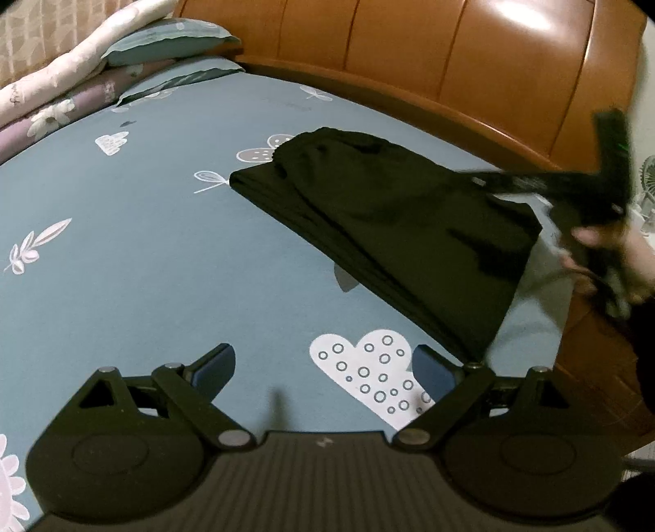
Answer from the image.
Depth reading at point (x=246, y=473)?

The depth is 5 centimetres.

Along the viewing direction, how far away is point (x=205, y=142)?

The camera is 44 centimetres from point (x=205, y=142).

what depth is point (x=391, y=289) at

It's roughly 26 centimetres from the lens.

